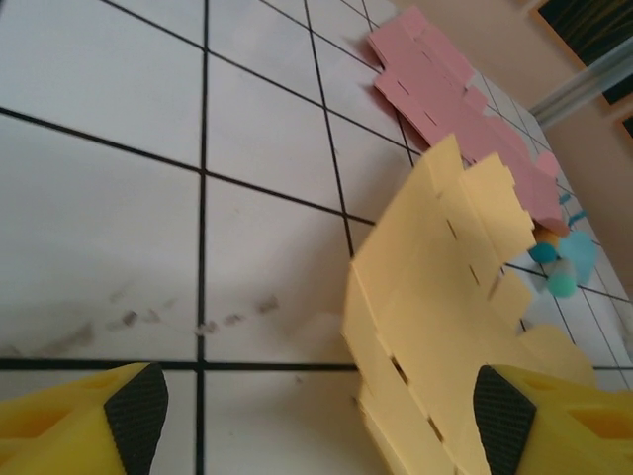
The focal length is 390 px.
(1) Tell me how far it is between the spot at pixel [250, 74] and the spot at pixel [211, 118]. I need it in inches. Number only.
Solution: 2.5
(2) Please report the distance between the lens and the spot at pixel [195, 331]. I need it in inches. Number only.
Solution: 6.5
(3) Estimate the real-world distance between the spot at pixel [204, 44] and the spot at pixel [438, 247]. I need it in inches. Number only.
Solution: 8.4
